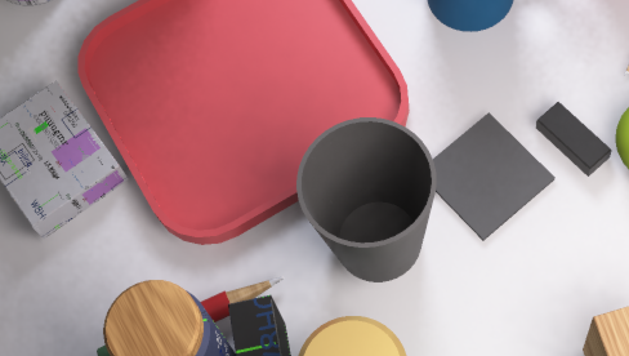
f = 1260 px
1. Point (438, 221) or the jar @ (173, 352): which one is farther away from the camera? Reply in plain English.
I think point (438, 221).
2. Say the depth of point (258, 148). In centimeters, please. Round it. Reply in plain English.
The depth is 92 centimeters.
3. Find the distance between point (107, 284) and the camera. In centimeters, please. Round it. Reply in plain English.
It's roughly 89 centimeters from the lens.
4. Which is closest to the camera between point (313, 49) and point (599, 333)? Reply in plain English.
Point (599, 333) is the nearer one.
